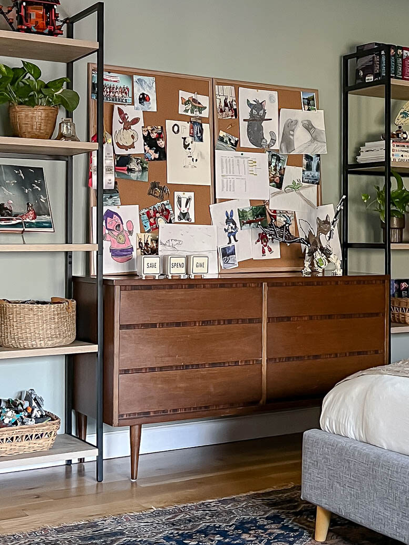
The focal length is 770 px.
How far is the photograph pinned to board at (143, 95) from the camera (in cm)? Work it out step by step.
Edges: (144, 76), (145, 111)
Actual size ≈ 16.4 cm
Apparent size = √((145 − 144)² + (111 − 76)²) = 35 px
Depth = focal length × actual size ÷ apparent size = 770 × 16.4 ÷ 35 = 360.8 cm
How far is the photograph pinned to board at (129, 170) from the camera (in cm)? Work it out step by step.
Edges: (114, 168), (148, 168)
Actual size ≈ 15.3 cm
Apparent size = 148 − 114 = 34 px
Depth = focal length × actual size ÷ apparent size = 770 × 15.3 ÷ 34 = 346.5 cm
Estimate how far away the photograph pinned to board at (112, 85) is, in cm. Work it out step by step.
Edges: (90, 87), (132, 87)
Actual size ≈ 19.0 cm
Apparent size = 132 − 90 = 42 px
Depth = focal length × actual size ÷ apparent size = 770 × 19.0 ÷ 42 = 348.3 cm
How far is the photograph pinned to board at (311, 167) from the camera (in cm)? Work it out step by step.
Edges: (311, 155), (311, 184)
Actual size ≈ 15.2 cm
Apparent size = 184 − 155 = 29 px
Depth = focal length × actual size ÷ apparent size = 770 × 15.2 ÷ 29 = 403.6 cm
